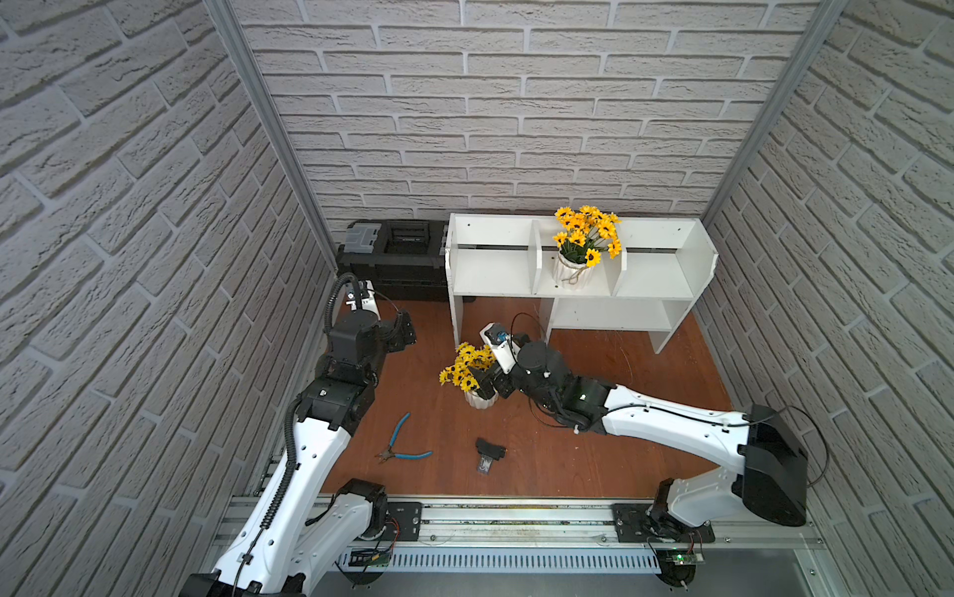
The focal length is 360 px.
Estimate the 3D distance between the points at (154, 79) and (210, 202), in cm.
20.3
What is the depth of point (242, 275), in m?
0.801
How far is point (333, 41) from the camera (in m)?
0.770
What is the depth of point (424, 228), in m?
1.031
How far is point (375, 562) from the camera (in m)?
0.721
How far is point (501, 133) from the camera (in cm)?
92.7
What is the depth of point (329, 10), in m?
0.726
